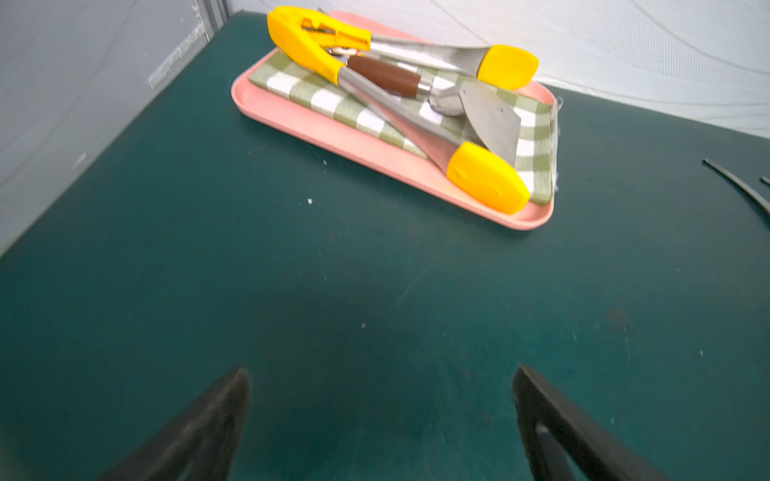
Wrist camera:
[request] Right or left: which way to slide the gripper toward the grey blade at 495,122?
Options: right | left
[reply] right
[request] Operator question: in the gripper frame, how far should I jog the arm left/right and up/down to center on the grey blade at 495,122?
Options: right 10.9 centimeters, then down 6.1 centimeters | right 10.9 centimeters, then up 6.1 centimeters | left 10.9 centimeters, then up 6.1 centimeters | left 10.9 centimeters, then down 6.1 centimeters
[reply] right 10.9 centimeters, then up 6.1 centimeters
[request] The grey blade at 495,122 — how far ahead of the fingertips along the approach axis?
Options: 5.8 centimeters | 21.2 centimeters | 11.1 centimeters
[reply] 21.2 centimeters
